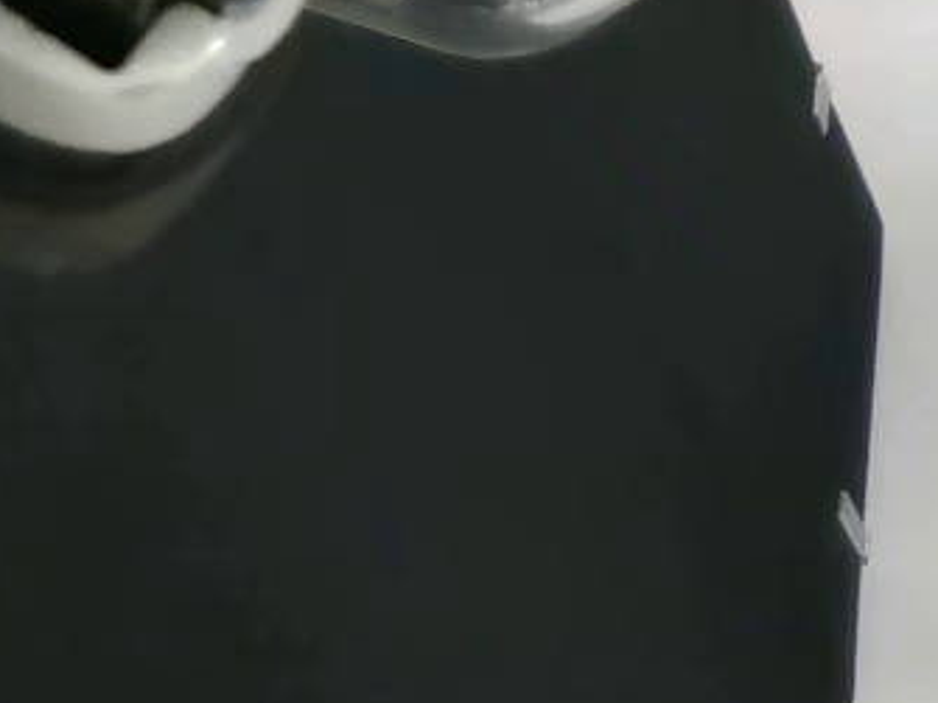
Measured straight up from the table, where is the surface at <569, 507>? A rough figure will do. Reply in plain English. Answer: It's 0 mm up.
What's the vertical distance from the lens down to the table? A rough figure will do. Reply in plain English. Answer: The camera is at 274 mm.
